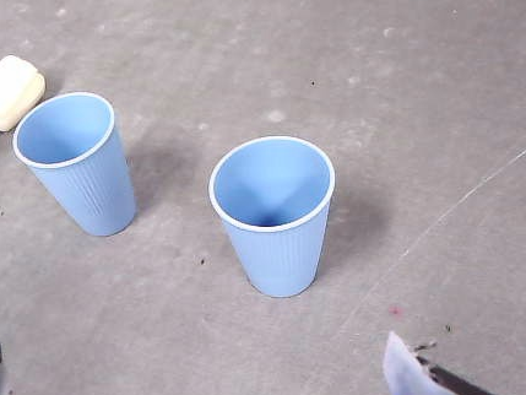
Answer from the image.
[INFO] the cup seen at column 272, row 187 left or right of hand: Right
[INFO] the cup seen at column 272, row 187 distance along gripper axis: 11 inches
